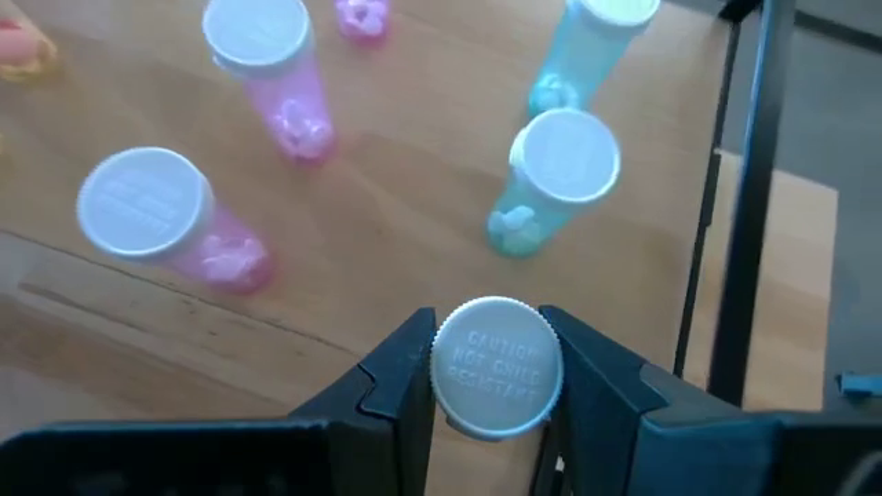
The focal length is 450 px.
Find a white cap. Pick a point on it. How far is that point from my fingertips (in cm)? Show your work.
Where the fingertips would meet: at (493, 324), depth ≈ 10.9 cm
White cap: at (498, 358), depth ≈ 8.6 cm
Ahead = object depth − fingertip depth = 8.6 − 10.9 = -2.3 cm
Right of the fingertips ≈ -0.1 cm
Down from the fingertips ≈ 0.3 cm
Total distance = √(ahead² + right² + down²) = √((-2.3)² + (-0.1)² + 0.3²) = 2.3 cm
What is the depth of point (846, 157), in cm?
132.0
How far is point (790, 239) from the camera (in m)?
0.349
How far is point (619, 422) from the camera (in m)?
0.066
